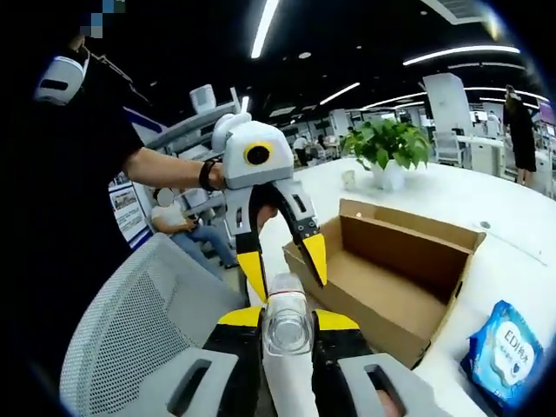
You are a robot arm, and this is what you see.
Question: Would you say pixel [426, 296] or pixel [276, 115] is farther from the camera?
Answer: That's pixel [276, 115].

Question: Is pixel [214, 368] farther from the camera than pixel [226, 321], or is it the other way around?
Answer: That's pixel [226, 321].

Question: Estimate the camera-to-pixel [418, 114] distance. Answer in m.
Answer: Somewhere near 3.8m.

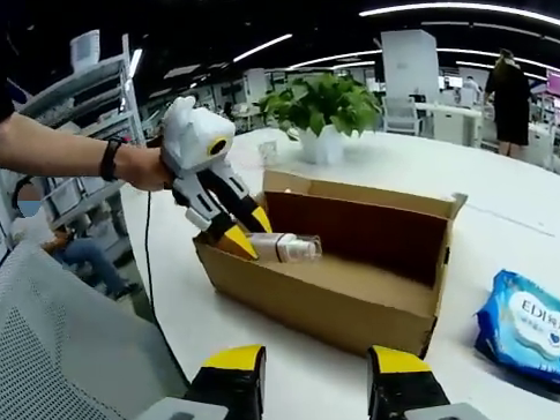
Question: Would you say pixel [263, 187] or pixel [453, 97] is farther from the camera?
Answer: That's pixel [453, 97].

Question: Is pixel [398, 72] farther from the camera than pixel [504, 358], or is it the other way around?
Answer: That's pixel [398, 72].

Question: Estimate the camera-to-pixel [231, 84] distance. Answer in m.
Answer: Somewhere near 5.8m.

